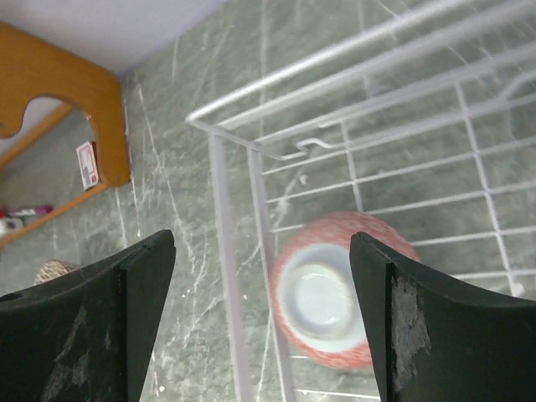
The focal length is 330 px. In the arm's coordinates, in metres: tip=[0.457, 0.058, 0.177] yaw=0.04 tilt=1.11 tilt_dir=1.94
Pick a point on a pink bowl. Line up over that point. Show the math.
Pink bowl: at (333, 229)
Going straight down, the gripper lands at: (335, 237)
Offset right in the image ≈ -0.004 m
Offset up in the image ≈ 0.005 m
Image right, in the arm's axes = (cos(yaw), sin(yaw)) = (cos(0.04), sin(0.04)) = (0.999, 0.040)
Image up, in the arm's axes = (-sin(yaw), cos(yaw)) = (-0.040, 0.999)
Move = offset right · image right + offset up · image up = -0.004 · (0.999, 0.040) + 0.005 · (-0.040, 0.999) = (-0.004, 0.005) m
Goal = tip + move = (0.457, 0.058) + (-0.004, 0.005) = (0.453, 0.063) m
Length of the move = √((-0.004)² + 0.005²) = 0.006 m
Lined up before moving (within 0.02 m)? 0.006 < 0.02, so yes
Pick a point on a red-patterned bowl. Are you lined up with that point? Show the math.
Red-patterned bowl: at (316, 313)
Going straight down, the gripper lands at: (335, 237)
Offset right in the image ≈ -0.009 m
Offset up in the image ≈ -0.047 m
Image right, in the arm's axes = (cos(yaw), sin(yaw)) = (cos(0.04), sin(0.04)) = (0.999, 0.040)
Image up, in the arm's axes = (-sin(yaw), cos(yaw)) = (-0.040, 0.999)
Move = offset right · image right + offset up · image up = -0.009 · (0.999, 0.040) + (-0.047) · (-0.040, 0.999) = (-0.007, -0.047) m
Goal = tip + move = (0.457, 0.058) + (-0.007, -0.047) = (0.450, 0.011) m
Length of the move = √((-0.007)² + (-0.047)²) = 0.048 m
Lined up (within 0.02 m)? 0.048 ≥ 0.02, so no
